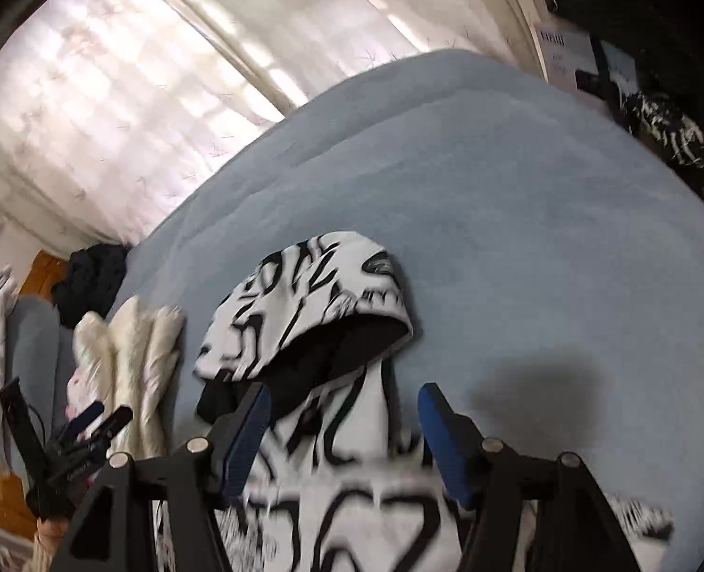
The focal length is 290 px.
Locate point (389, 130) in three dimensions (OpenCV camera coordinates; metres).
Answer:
(0.063, -0.262, 0.433)

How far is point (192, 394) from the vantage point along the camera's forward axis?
0.347 m

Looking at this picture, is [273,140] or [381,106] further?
[273,140]

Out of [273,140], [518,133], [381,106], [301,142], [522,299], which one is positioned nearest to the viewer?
[522,299]

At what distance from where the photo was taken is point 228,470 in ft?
0.202

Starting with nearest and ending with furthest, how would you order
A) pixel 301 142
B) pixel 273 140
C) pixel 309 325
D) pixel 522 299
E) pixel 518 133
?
1. pixel 522 299
2. pixel 309 325
3. pixel 518 133
4. pixel 301 142
5. pixel 273 140

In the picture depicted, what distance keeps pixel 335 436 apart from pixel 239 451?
0.527ft

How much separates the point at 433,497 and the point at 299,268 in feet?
0.874

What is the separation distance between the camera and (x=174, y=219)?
88.7cm

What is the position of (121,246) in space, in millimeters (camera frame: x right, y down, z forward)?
(-1084, -217, 1042)

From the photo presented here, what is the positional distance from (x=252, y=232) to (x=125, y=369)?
1.019 ft

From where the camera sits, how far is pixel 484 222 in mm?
258

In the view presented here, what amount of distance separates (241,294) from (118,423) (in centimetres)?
22.6

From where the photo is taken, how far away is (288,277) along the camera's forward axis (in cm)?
33.3

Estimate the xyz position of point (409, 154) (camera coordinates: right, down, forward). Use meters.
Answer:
(0.081, -0.185, 0.369)

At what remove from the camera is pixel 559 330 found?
0.578 ft

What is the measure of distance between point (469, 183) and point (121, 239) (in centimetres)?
147.9

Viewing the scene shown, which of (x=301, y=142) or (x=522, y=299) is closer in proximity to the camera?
(x=522, y=299)

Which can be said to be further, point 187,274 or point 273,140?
point 273,140

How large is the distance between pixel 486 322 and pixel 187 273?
22.47 inches

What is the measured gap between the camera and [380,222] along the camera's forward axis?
326 millimetres

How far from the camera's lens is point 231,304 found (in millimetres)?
360

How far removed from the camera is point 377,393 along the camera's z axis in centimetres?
20.8
